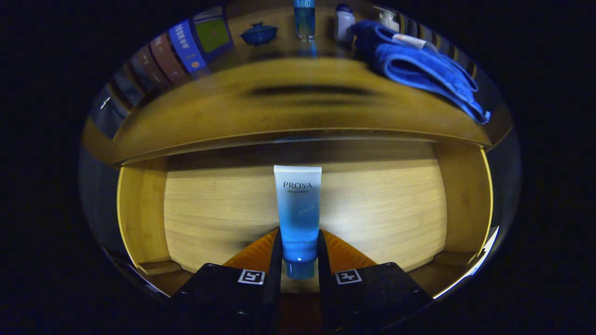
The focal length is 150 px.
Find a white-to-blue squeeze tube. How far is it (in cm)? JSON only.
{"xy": [298, 209], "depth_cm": 11.6}
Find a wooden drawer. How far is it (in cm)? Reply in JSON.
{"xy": [209, 214], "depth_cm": 17.9}
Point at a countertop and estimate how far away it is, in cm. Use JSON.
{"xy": [279, 112], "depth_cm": 8.2}
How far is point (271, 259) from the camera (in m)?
0.09
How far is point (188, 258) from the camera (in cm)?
15.8
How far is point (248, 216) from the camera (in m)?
0.18
